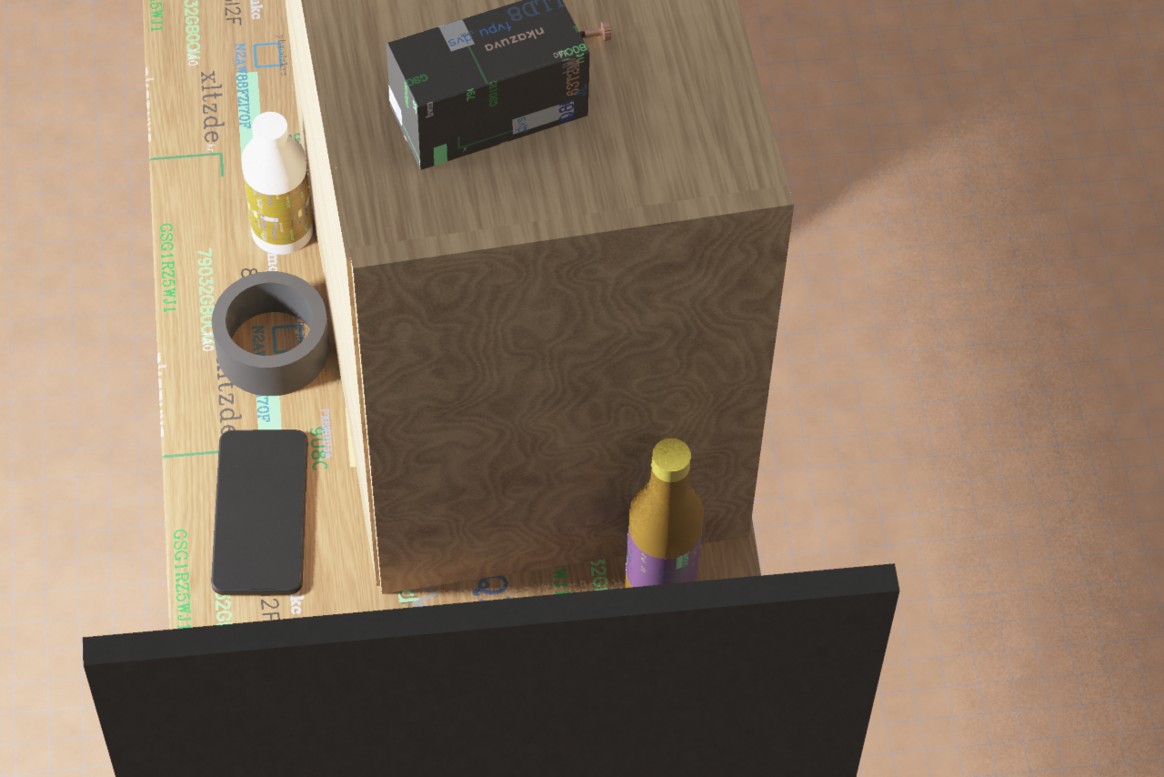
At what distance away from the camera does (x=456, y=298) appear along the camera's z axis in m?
2.137

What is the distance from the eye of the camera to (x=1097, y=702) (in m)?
3.443

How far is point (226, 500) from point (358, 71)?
0.513 m

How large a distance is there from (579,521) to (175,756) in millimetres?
555

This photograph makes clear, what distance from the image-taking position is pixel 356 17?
7.203 ft

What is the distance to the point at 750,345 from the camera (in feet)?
7.442

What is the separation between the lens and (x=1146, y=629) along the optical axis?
3.494 meters

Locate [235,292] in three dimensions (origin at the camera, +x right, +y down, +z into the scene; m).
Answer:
(-0.304, -0.084, 2.601)

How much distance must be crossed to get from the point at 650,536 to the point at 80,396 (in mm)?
1434

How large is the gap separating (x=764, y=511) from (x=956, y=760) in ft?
1.267

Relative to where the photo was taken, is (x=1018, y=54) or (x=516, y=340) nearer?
(x=516, y=340)

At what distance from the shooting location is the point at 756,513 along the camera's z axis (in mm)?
3566

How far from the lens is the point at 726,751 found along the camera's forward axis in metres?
2.088

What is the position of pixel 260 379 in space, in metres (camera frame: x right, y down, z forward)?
(-0.280, -0.008, 2.579)

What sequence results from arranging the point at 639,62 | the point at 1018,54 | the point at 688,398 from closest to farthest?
the point at 639,62 → the point at 688,398 → the point at 1018,54

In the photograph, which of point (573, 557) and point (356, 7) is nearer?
point (356, 7)

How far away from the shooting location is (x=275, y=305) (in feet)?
8.656
